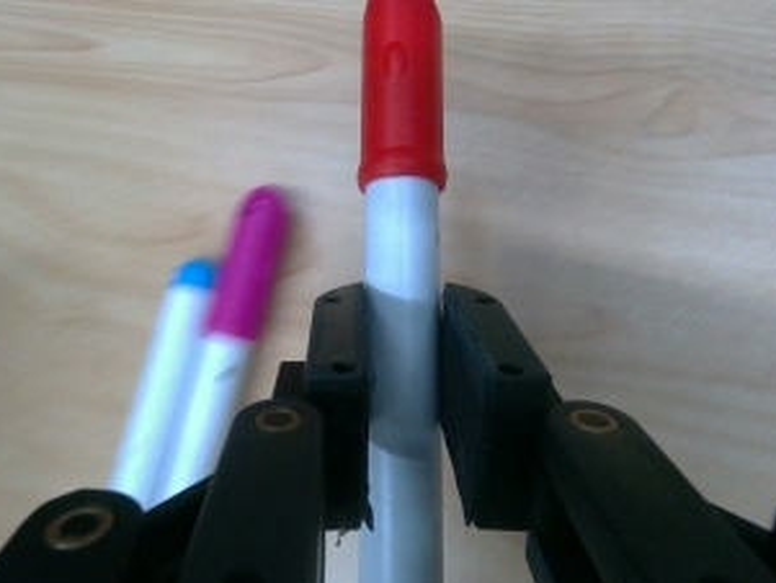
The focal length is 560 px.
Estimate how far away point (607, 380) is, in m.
0.143
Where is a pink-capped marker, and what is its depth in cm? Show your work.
Location: (261, 223)
Edges: (202, 341), (252, 355)
Size in the image = √((252 - 202)² + (355 - 341)²) = 52 px
Real size ≈ 1.5 cm
Distance from the camera = focal length × real size / size in the image = 560 × 1.5 / 52 = 16.2 cm
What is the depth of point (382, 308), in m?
0.100
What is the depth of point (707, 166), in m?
0.145
